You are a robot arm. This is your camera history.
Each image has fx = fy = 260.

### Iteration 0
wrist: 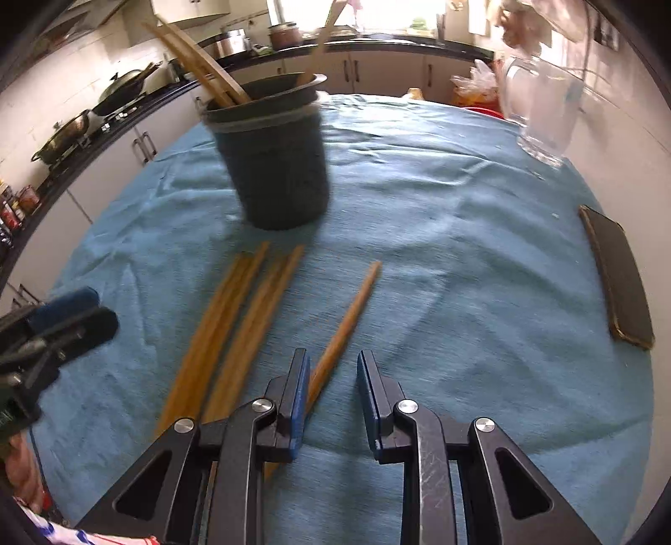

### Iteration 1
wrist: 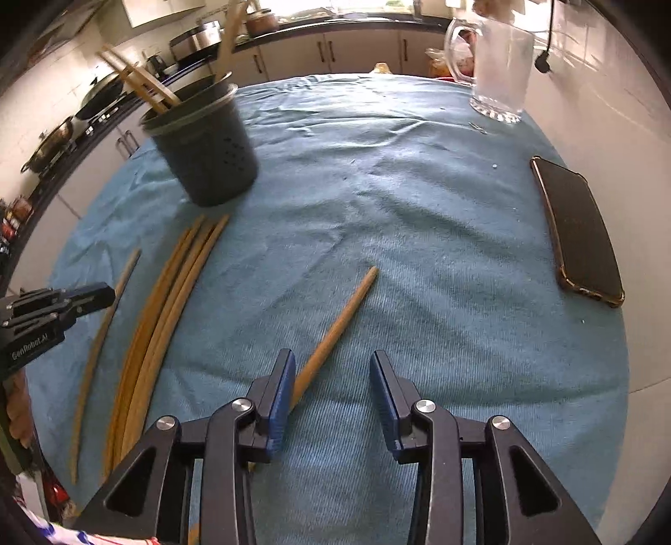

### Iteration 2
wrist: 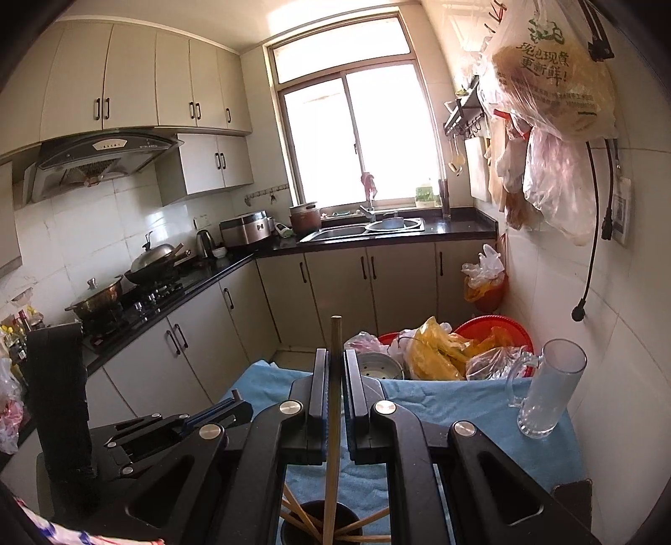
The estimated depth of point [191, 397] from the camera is 105.0 centimeters.
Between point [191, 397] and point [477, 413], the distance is 121.1 centimeters.
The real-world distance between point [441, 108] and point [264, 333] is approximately 197.5 centimeters.
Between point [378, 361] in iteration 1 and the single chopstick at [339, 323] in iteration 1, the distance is 3.5 centimeters.
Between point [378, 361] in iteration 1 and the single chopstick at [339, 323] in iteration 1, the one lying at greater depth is the single chopstick at [339, 323] in iteration 1.
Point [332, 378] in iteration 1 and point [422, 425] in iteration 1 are 6.2 centimeters apart.
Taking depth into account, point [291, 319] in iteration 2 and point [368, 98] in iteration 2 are 173.5 centimeters apart.
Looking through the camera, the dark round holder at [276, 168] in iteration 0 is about 14.2 centimeters away.
